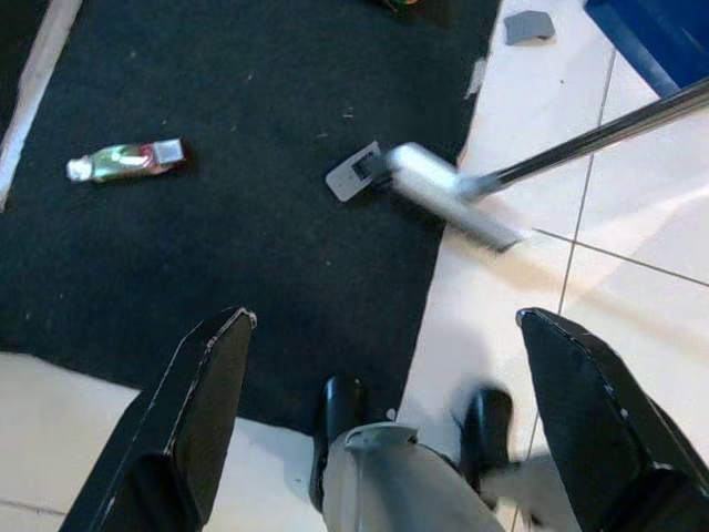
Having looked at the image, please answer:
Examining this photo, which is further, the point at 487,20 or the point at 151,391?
the point at 487,20

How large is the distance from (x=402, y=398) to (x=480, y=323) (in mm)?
170

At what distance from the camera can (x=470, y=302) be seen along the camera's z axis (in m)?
0.715

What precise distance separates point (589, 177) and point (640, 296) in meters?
0.225

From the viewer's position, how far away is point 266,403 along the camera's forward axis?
2.110 ft

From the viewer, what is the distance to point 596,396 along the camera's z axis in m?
0.079

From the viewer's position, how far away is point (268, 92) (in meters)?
0.696

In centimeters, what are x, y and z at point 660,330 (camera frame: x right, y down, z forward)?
(53.1, 11.0, 78.6)

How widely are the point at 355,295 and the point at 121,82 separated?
466 mm

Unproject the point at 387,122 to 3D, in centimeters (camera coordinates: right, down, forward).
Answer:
(4.9, -23.2, 72.5)

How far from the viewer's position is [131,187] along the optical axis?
0.645 meters

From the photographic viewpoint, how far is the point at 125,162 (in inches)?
24.69

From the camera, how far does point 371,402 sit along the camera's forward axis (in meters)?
0.667

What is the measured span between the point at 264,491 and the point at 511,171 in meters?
0.544

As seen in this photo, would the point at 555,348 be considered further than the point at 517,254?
No

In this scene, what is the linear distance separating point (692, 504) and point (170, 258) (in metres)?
0.655

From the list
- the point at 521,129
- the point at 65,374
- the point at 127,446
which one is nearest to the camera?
the point at 127,446

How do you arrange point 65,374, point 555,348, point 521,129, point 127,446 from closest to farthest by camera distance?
point 127,446 → point 555,348 → point 65,374 → point 521,129

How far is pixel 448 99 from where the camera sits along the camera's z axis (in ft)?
2.474

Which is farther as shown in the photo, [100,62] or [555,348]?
[100,62]

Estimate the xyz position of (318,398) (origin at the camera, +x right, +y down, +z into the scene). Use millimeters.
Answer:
(-55, 189, 656)

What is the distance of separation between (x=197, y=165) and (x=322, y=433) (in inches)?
16.56

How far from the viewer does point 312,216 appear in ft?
2.243
